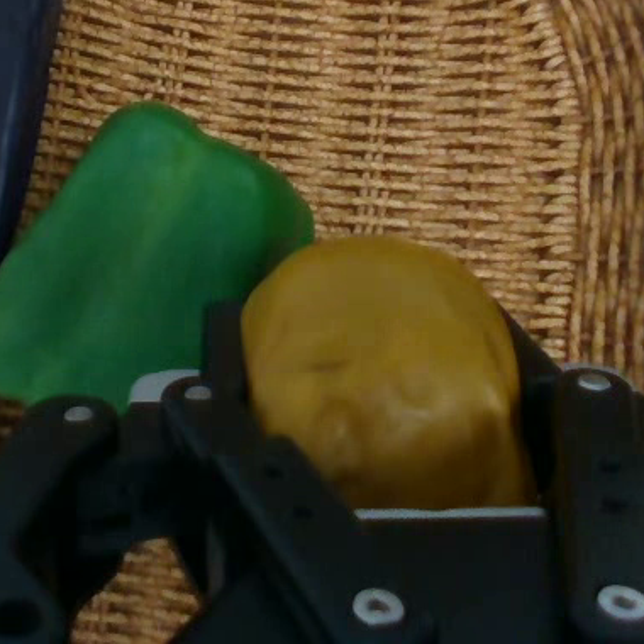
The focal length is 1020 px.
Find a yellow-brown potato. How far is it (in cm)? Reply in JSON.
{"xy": [382, 360], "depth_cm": 14.8}
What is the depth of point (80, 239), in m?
0.205
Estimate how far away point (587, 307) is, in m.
0.242
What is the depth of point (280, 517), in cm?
10.8
